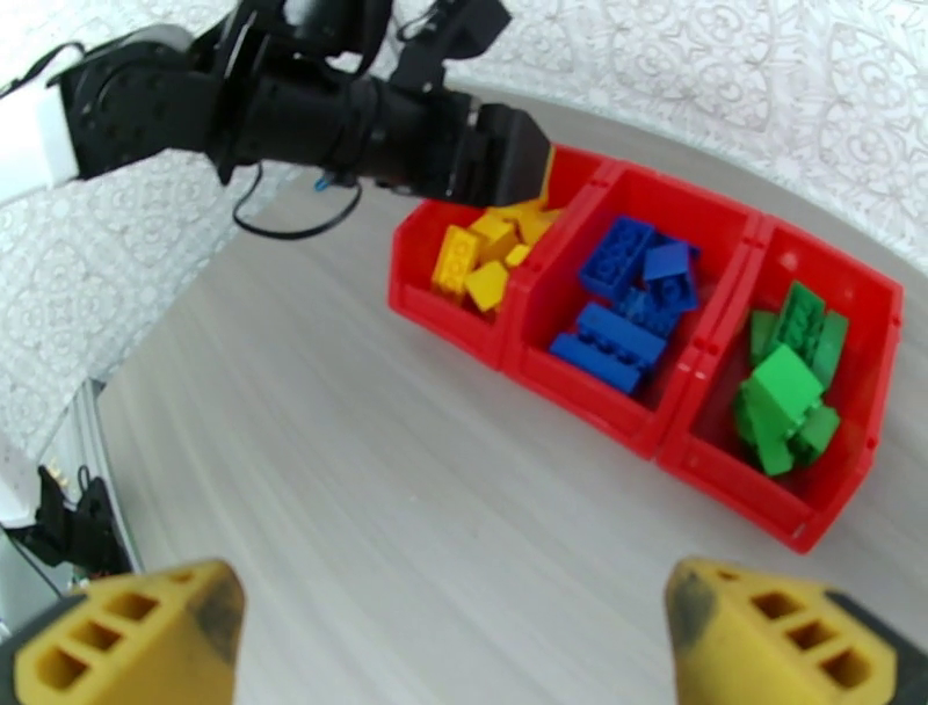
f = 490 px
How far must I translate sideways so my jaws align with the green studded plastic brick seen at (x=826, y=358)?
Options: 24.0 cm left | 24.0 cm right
24.0 cm right
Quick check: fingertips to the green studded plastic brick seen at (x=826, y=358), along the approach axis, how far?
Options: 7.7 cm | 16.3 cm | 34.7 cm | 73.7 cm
16.3 cm
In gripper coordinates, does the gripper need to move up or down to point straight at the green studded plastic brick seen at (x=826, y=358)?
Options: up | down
down
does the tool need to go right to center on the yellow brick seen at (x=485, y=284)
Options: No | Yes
Yes
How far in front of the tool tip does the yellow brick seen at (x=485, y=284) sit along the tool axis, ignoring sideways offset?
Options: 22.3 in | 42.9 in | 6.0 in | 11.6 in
11.6 in
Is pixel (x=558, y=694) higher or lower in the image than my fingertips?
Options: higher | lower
lower
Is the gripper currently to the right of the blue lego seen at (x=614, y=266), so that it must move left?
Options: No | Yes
No
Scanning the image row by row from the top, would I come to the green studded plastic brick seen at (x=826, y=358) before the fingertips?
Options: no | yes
yes
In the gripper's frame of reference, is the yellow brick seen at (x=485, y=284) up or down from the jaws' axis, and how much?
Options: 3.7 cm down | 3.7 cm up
3.7 cm down
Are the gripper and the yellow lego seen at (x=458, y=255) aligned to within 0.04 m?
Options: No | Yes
Yes
